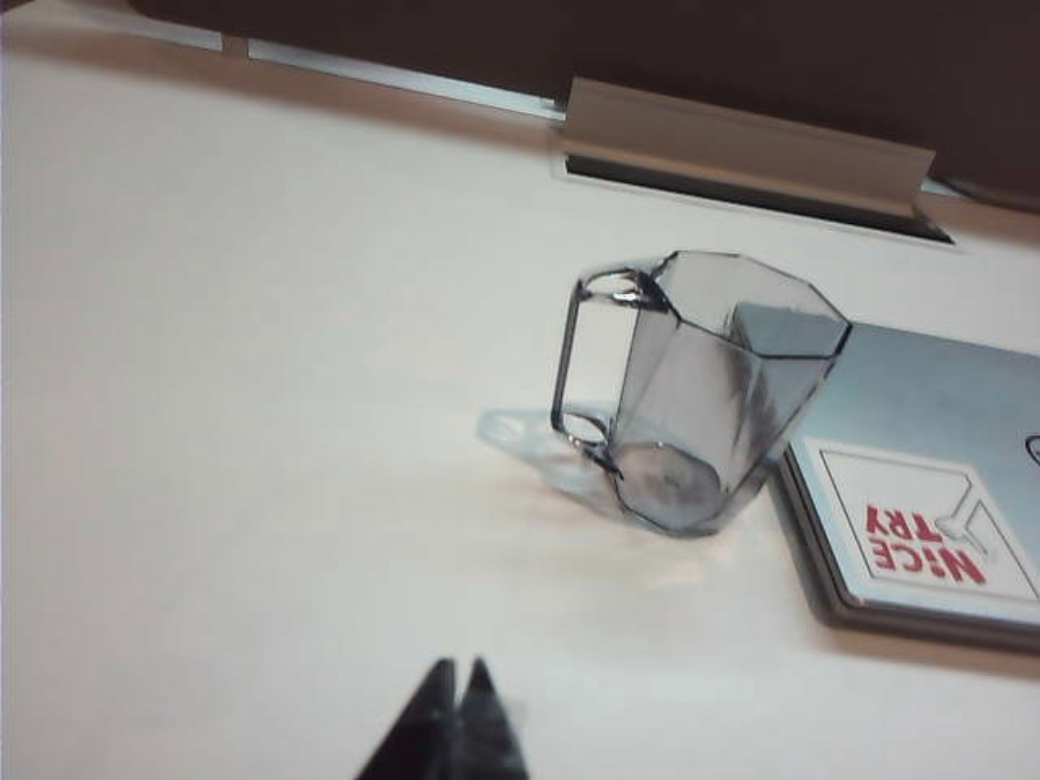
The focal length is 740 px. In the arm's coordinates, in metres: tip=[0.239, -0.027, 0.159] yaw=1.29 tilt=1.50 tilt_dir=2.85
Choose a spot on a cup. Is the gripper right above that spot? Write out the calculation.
Cup: pixel (697, 400)
Going straight down, the gripper lands: below the image
Gap right in the image ≈ 0.081 m
Gap up in the image ≈ 0.173 m
Image right, in the arm's axes = (cos(yaw), sin(yaw)) = (cos(1.29), sin(1.29)) = (0.277, 0.961)
Image up, in the arm's axes = (-sin(yaw), cos(yaw)) = (-0.961, 0.277)
Move = gap right · image right + gap up · image up = 0.081 · (0.277, 0.961) + 0.173 · (-0.961, 0.277) = (-0.144, 0.126) m
Target = tip + move = (0.239, -0.027) + (-0.144, 0.126) = (0.095, 0.099) m
Length of the move = √((-0.144)² + 0.126²) = 0.191 m
Lined up (within 0.02 m)? 0.191 ≥ 0.02, so no
